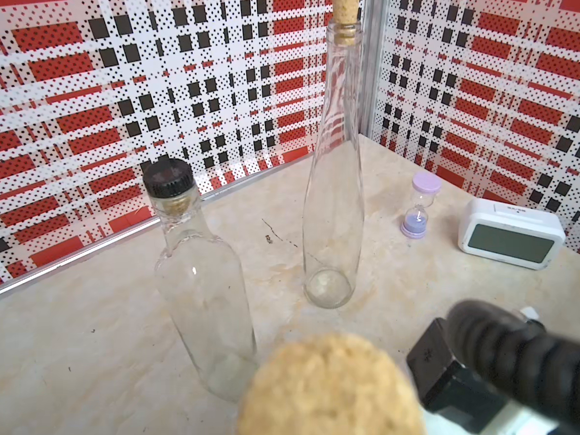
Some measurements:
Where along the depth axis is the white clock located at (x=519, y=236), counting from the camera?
48.7 cm
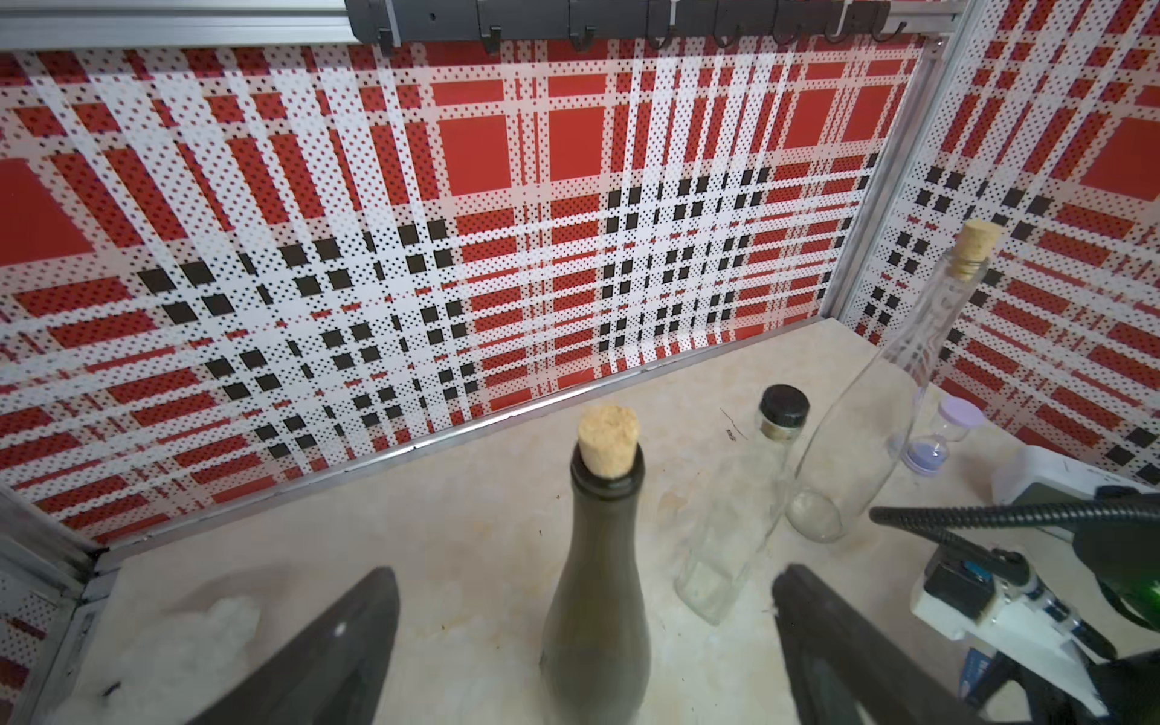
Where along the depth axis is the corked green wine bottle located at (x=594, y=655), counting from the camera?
21.0 cm
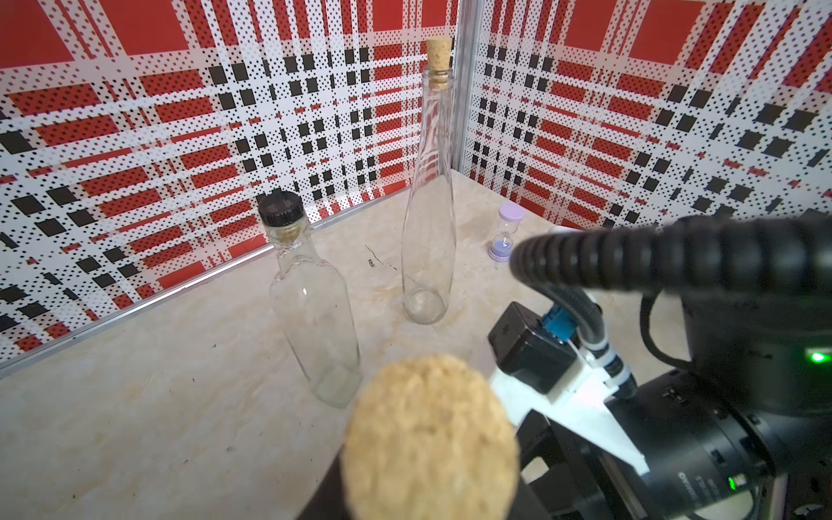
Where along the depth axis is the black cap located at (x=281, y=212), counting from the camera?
20.1 cm
